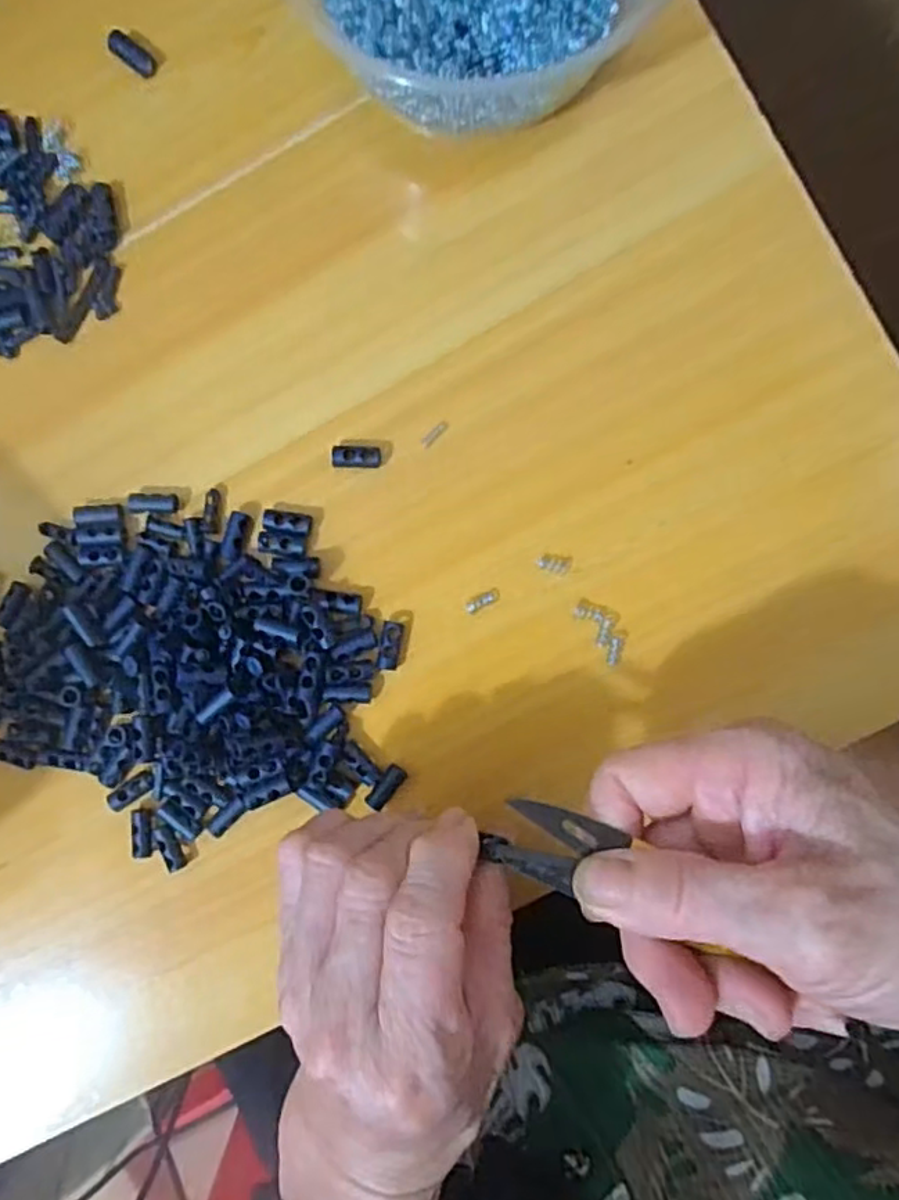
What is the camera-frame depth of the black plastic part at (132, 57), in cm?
30.2
